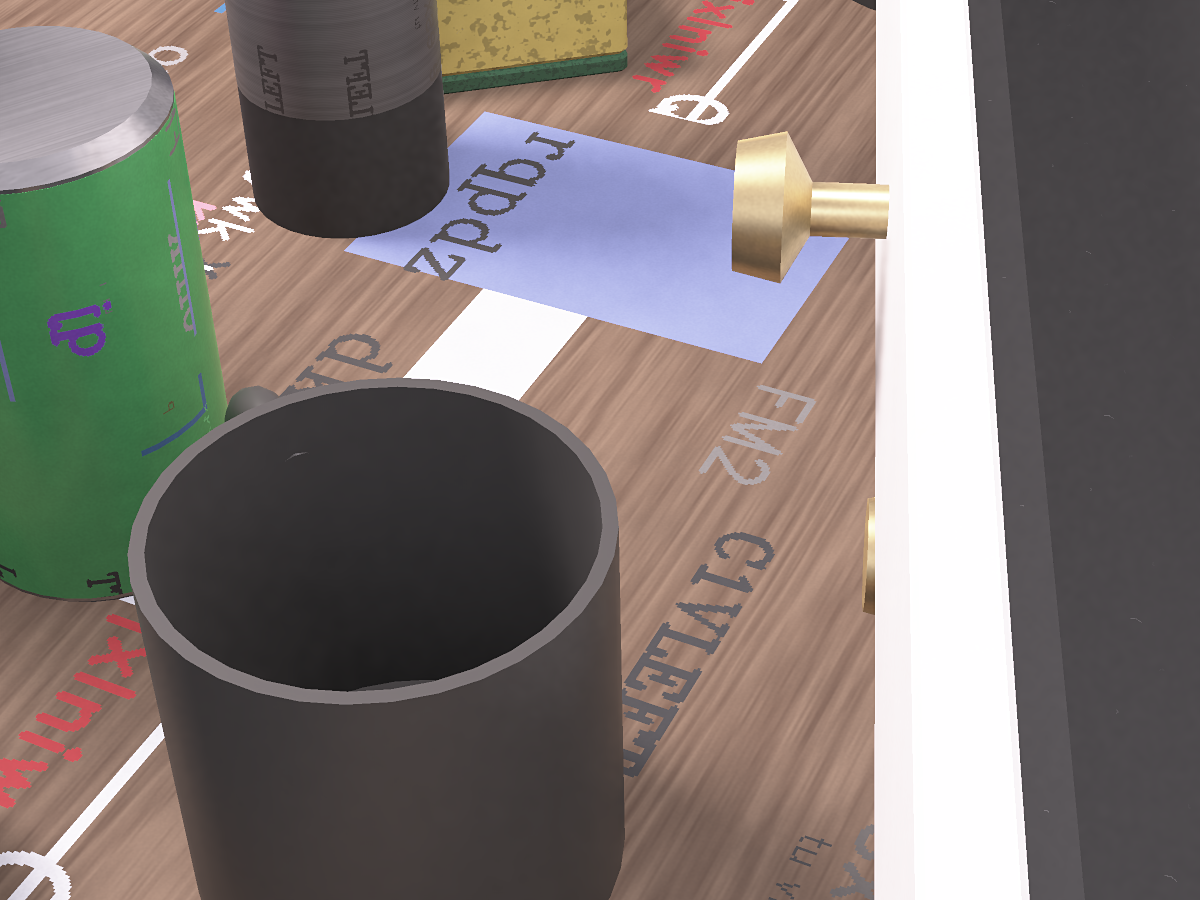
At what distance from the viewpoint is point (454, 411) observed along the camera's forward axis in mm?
425

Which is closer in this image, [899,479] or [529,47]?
[899,479]

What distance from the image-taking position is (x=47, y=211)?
0.43 meters

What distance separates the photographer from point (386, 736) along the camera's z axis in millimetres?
362

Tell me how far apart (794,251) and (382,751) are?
116mm

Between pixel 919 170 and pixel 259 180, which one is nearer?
pixel 919 170

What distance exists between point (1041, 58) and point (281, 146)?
22.3 cm

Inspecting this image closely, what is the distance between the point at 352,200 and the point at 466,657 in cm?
19.2

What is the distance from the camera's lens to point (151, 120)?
0.44 metres

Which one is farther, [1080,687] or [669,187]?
[669,187]

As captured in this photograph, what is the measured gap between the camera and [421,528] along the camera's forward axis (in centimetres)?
44.8

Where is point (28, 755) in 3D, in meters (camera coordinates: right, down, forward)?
(-0.126, 0.068, 0.467)

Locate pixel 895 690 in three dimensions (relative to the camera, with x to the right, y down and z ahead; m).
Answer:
(0.039, 0.032, 0.282)

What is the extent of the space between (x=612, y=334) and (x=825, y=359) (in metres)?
0.06

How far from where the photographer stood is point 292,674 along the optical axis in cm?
46.2

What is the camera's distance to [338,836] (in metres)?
0.38

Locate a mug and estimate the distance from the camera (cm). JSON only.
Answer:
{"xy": [386, 595], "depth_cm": 46.0}

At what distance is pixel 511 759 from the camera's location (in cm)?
37.7
